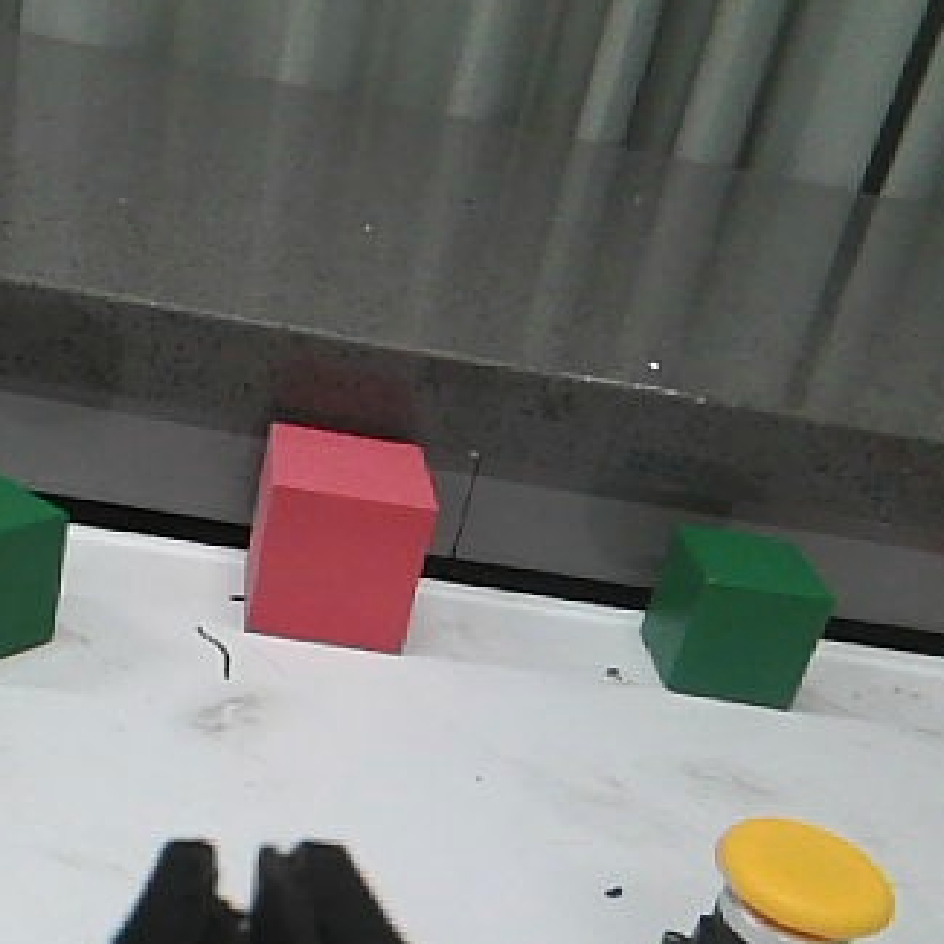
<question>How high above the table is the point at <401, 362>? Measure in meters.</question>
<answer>0.089 m</answer>
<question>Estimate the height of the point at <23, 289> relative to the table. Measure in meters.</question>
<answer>0.090 m</answer>
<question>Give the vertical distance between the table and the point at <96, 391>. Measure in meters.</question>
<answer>0.055 m</answer>
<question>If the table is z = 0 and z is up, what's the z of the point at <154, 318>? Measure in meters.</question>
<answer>0.088 m</answer>
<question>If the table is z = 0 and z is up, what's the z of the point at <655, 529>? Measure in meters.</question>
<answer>0.036 m</answer>
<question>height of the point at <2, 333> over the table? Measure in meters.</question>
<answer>0.072 m</answer>
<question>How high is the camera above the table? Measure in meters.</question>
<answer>0.250 m</answer>
